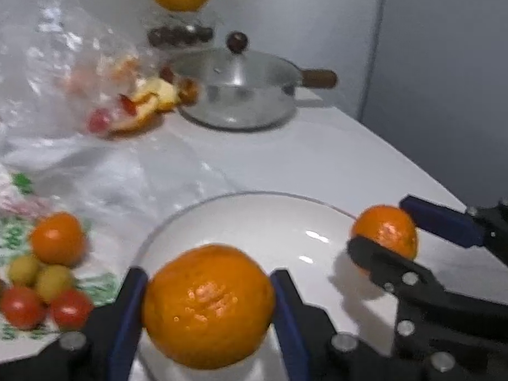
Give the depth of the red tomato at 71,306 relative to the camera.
The depth is 6.9 in.
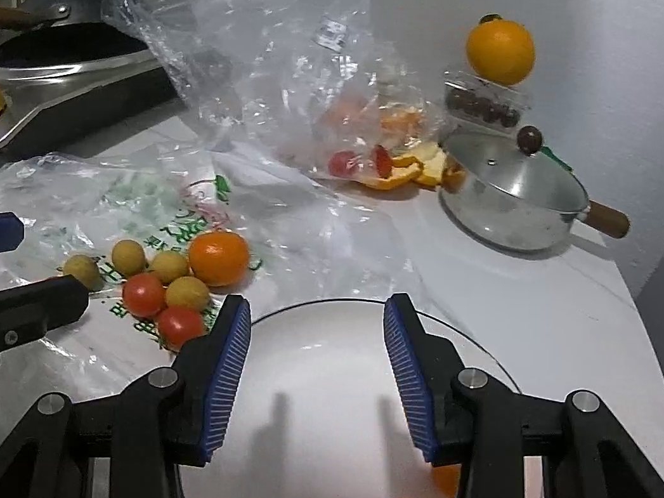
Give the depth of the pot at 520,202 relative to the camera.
The depth is 12.2 in.
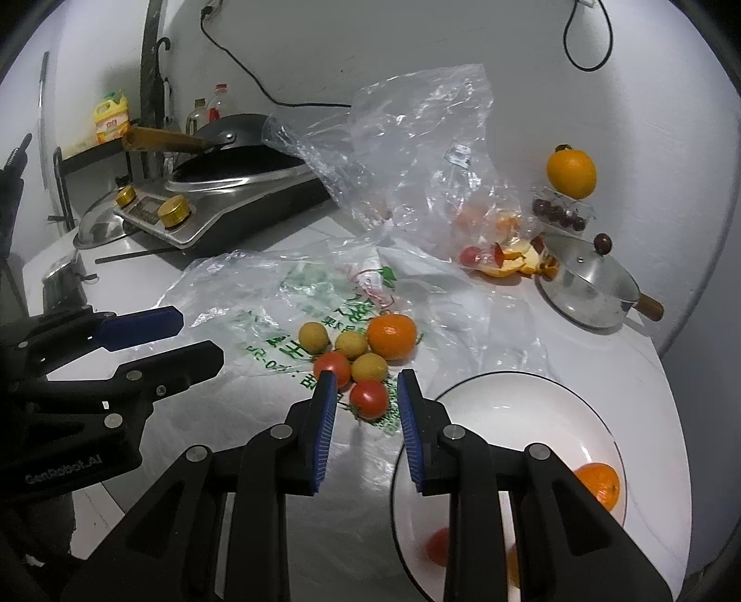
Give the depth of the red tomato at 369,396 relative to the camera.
The depth is 7.2 in.
